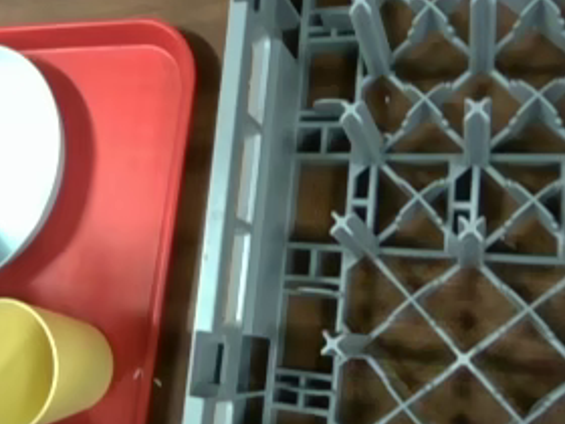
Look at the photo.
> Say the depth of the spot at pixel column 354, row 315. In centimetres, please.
36.9 cm
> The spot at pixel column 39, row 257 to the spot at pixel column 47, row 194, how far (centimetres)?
4.6 cm
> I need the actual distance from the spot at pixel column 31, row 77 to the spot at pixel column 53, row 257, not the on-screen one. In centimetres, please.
13.2 cm
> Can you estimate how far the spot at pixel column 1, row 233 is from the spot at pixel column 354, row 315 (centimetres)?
25.6 cm
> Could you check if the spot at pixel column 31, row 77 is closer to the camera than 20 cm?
no
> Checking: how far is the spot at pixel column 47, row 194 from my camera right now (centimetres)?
42.7 cm
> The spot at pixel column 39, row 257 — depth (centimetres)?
43.7 cm
